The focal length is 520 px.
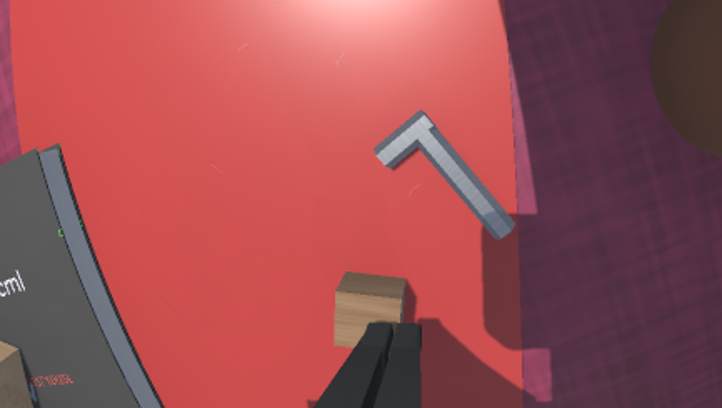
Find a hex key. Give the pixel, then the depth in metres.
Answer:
(447, 167), 0.160 metres

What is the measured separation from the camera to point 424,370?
18.6cm

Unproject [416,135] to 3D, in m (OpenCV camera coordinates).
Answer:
(0.017, -0.021, 0.159)

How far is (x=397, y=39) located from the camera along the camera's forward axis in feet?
0.527

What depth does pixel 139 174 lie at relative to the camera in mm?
188

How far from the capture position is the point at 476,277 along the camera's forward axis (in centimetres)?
17.5

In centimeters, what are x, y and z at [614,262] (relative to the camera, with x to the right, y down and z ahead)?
(8.9, 2.1, 16.7)

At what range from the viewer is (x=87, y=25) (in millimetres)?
178

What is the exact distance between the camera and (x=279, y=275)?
18.7 cm

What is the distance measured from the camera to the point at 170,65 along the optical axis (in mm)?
176

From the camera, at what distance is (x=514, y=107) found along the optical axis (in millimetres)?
161

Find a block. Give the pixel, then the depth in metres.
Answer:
[366, 305], 0.164 metres

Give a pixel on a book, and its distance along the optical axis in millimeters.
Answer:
(74, 362), 198 millimeters
